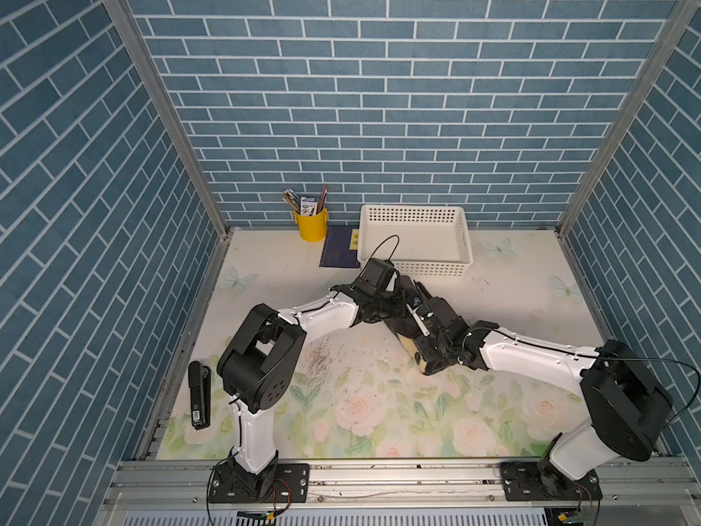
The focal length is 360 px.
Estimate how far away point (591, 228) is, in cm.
112.8
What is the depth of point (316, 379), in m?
0.894
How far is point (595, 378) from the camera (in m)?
0.465
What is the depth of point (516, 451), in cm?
79.7
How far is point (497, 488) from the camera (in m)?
0.749
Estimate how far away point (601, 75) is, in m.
0.882
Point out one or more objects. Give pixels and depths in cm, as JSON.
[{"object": "bundle of pencils", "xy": [288, 196], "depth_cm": 107.4}, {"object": "dark blue book", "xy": [338, 236], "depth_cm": 119.7}, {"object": "yellow metal pencil bucket", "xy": [312, 228], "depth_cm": 116.5}, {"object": "white blue pencil box", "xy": [309, 205], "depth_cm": 107.0}, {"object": "aluminium base rail", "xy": [454, 503], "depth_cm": 73.2}, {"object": "red pencil", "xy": [324, 190], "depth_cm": 112.8}]
